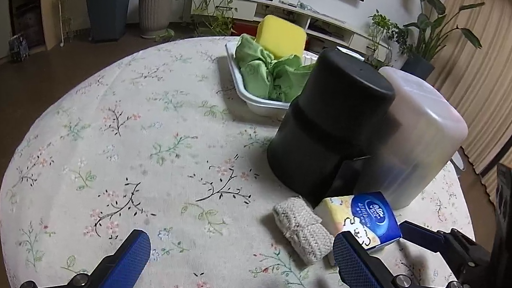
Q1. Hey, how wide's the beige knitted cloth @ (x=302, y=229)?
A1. 2.9 centimetres

